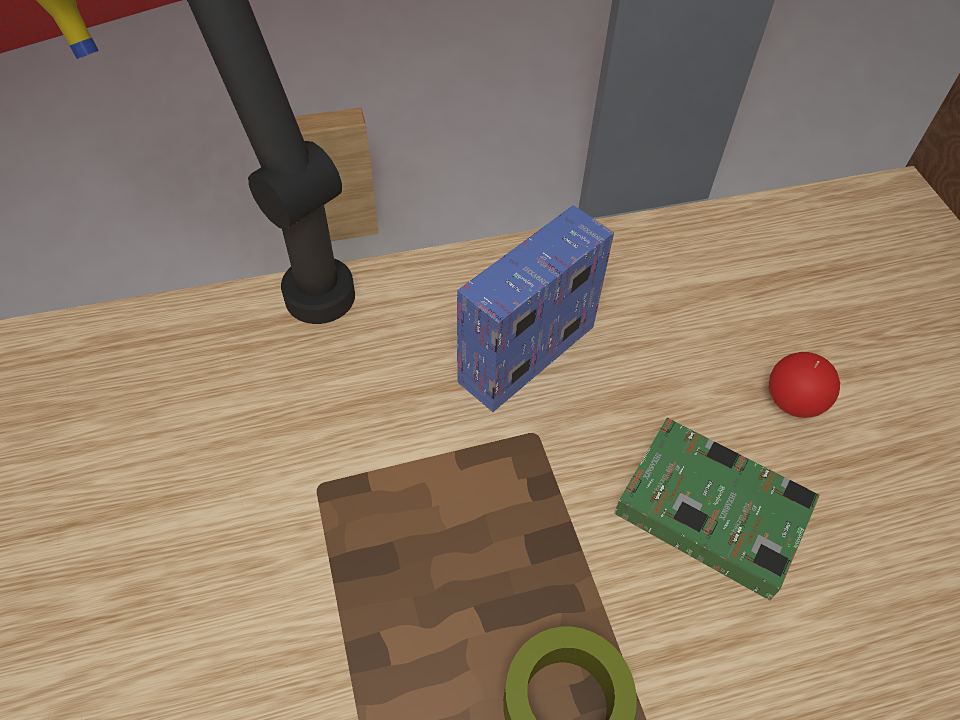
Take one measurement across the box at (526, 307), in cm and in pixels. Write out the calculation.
Physical size ≈ 22.3 cm
Endpoints: (457, 366), (613, 234)
Apparent size = sqrt((613 - 457)^2 + (366 - 234)^2) = 204 px
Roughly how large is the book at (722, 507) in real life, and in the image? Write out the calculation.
Physical size ≈ 17.2 cm
Endpoints: (641, 462), (796, 548)
Apparent size = sqrt((796 - 641)^2 + (548 - 462)^2) = 177 px
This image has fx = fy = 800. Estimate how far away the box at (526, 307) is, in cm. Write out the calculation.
Distance from the camera = focal length * physical size / apparent size = 800 * 22.3 / 204 = 87.5 cm
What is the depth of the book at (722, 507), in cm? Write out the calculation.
Distance from the camera = focal length * physical size / apparent size = 800 * 17.2 / 177 = 77.7 cm
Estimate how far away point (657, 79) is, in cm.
201.2
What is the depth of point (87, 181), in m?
2.417
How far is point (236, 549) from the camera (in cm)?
81.4
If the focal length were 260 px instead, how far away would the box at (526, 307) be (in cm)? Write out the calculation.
Distance from the camera = focal length * physical size / apparent size = 260 * 22.3 / 204 = 28.4 cm
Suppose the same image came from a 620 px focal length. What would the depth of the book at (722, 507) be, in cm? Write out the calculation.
Distance from the camera = focal length * physical size / apparent size = 620 * 17.2 / 177 = 60.2 cm
